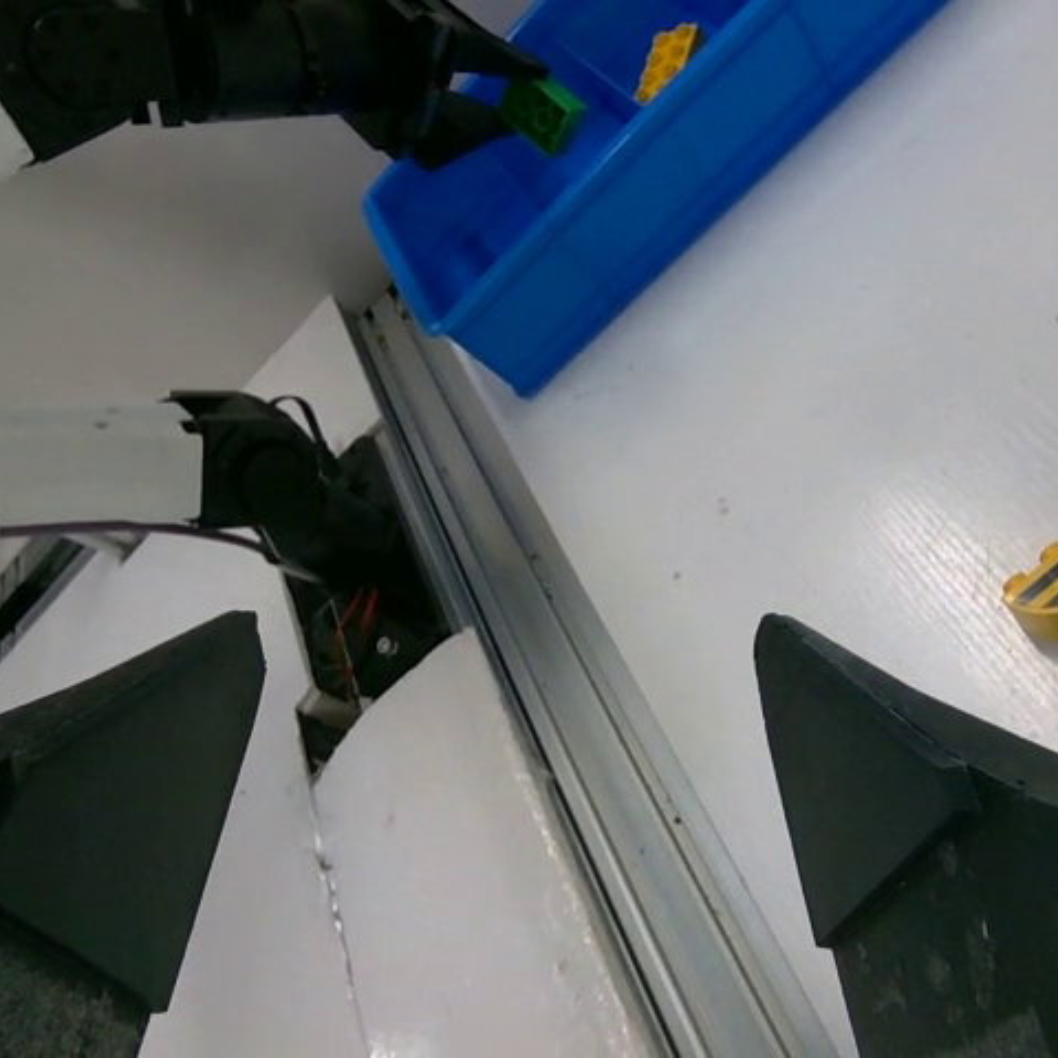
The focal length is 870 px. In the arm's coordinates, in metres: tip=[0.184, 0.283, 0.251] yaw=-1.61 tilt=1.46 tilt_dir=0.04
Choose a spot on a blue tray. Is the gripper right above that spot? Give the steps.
Blue tray: at (516, 247)
Going straight down, the gripper lands at: (924, 859)
Gap right in the image: about -0.114 m
Gap up in the image: about 0.311 m
Image right, in the arm's axes = (cos(yaw), sin(yaw)) = (cos(-1.61), sin(-1.61)) = (-0.039, -0.999)
Image up, in the arm's axes = (-sin(yaw), cos(yaw)) = (0.999, -0.039)
Move = gap right * image right + gap up * image up = -0.114 * (-0.039, -0.999) + 0.311 * (0.999, -0.039) = (0.315, 0.102) m
New position = tip + move = (0.184, 0.283) + (0.315, 0.102) = (0.499, 0.385) m
Distance to move = sqrt(0.315^2 + 0.102^2) = 0.331 m
Lined up (within 0.02 m)? 0.331 >= 0.02, so no
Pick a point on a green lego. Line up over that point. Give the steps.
Green lego: at (543, 111)
Going straight down, the gripper lands at: (924, 859)
Gap right in the image: about -0.090 m
Gap up in the image: about 0.405 m
Image right, in the arm's axes = (cos(yaw), sin(yaw)) = (cos(-1.61), sin(-1.61)) = (-0.039, -0.999)
Image up, in the arm's axes = (-sin(yaw), cos(yaw)) = (0.999, -0.039)
Move = gap right * image right + gap up * image up = -0.090 * (-0.039, -0.999) + 0.405 * (0.999, -0.039) = (0.408, 0.074) m
New position = tip + move = (0.184, 0.283) + (0.408, 0.074) = (0.592, 0.357) m
Distance to move = sqrt(0.408^2 + 0.074^2) = 0.415 m
Lined up to begin with (within 0.02 m)? 0.415 >= 0.02, so no
